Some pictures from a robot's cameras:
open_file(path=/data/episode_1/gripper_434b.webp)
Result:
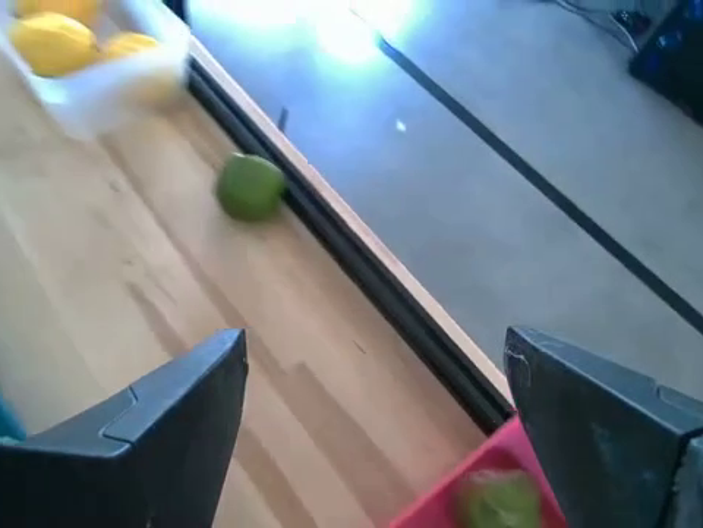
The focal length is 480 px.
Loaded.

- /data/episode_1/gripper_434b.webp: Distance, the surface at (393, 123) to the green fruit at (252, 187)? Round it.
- 154 cm
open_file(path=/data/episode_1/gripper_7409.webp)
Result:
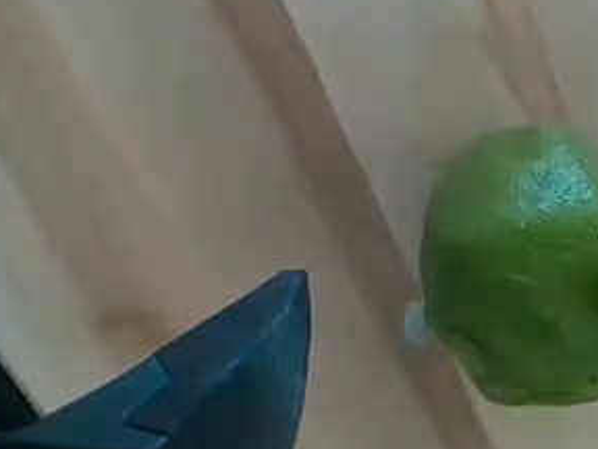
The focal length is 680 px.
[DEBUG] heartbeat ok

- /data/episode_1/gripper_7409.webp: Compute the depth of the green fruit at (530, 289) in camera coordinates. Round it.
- 10 cm
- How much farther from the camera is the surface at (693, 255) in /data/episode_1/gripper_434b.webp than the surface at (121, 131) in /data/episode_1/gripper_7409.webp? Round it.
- 161 cm
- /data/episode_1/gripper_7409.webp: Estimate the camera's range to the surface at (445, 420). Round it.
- 16 cm
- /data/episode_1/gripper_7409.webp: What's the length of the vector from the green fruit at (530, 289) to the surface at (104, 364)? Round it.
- 10 cm
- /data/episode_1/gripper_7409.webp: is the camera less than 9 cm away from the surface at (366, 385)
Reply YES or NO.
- NO
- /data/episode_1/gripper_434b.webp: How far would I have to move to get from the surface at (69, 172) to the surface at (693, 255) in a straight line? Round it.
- 202 cm
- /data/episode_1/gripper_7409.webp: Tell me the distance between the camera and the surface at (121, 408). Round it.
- 7 cm
